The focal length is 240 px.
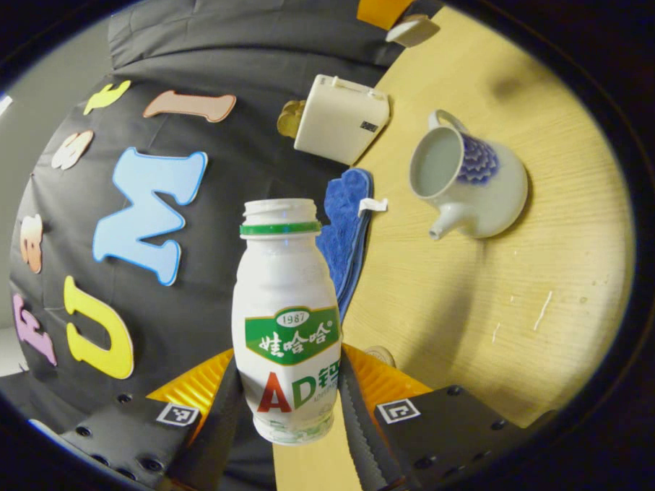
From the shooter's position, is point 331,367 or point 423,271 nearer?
point 331,367

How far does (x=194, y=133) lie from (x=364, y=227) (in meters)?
0.53

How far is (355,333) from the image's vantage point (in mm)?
340

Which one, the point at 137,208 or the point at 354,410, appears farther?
the point at 137,208

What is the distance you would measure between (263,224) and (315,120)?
0.41m

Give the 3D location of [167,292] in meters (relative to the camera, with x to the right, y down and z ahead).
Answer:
(-0.393, 0.134, 0.463)

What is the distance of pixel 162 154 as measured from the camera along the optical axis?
46.3 cm

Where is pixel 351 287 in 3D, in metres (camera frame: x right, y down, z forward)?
(0.043, 0.082, 0.398)

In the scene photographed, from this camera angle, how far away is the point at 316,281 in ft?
0.34

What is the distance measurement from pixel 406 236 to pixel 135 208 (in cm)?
62.5

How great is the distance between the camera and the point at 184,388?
0.238ft

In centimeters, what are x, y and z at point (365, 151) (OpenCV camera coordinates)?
(9.9, -25.2, 50.6)

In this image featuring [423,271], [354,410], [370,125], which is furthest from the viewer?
[370,125]

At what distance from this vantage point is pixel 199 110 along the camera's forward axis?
0.49m

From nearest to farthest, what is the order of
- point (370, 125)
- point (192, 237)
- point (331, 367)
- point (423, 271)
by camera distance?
point (331, 367), point (423, 271), point (370, 125), point (192, 237)

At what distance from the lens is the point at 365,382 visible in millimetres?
95

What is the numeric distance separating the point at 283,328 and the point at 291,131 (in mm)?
539

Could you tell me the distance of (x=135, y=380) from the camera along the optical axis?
41.4 centimetres

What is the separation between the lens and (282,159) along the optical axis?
543 millimetres

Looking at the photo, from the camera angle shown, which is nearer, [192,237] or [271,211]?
[271,211]

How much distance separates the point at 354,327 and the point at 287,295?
0.29 m

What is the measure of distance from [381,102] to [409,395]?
487mm

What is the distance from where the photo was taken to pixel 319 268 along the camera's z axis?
0.354ft
